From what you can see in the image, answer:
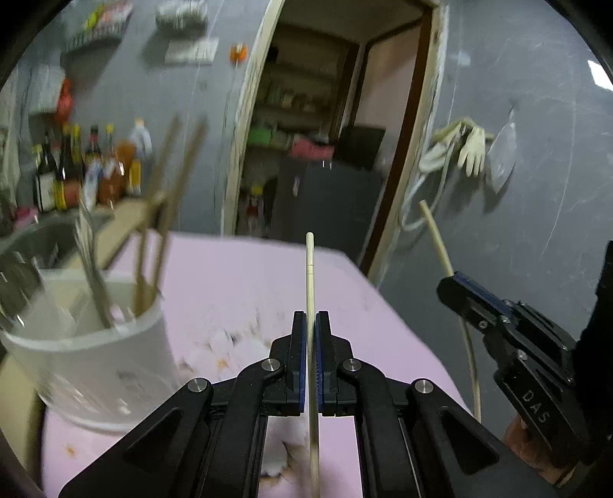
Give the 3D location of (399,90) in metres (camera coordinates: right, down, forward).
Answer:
(0.565, -1.037, 1.099)

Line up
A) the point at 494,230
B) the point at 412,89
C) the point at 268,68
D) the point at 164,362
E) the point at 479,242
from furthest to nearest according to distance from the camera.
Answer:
the point at 268,68 → the point at 412,89 → the point at 479,242 → the point at 494,230 → the point at 164,362

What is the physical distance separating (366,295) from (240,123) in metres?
0.647

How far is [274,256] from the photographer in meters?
0.445

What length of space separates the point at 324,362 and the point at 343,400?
1.8 cm

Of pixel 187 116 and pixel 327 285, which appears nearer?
pixel 327 285

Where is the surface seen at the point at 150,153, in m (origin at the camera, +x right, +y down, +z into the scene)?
(-0.473, -0.315, 0.540)

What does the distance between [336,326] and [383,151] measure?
1.248 meters

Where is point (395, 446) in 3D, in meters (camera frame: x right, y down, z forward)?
(0.023, 0.049, 0.044)

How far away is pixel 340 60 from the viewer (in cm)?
153.8

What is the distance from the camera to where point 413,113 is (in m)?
0.825

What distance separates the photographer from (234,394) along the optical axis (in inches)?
2.54

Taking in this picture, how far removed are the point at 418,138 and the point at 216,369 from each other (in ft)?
3.425

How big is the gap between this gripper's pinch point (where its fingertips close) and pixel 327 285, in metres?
0.278

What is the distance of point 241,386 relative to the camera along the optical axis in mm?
69

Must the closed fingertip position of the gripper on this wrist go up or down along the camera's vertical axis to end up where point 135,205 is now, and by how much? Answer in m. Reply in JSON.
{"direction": "up", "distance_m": 0.190}

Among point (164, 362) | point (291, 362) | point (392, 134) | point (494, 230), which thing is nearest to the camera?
point (291, 362)

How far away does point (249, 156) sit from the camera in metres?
1.834

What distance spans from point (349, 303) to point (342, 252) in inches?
42.59

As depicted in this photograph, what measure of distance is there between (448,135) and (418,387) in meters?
0.966

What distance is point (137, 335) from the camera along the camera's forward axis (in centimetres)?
9.9

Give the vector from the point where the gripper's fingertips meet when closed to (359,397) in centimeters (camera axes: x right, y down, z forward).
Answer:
(1.7, 1.1, -6.4)

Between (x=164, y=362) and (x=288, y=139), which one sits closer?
(x=164, y=362)

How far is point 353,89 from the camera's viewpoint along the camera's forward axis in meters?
1.618

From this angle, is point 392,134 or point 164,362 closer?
point 164,362

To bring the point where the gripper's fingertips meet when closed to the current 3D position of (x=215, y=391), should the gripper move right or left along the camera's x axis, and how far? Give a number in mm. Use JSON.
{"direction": "left", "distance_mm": 33}

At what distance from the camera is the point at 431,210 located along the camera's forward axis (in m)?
0.883
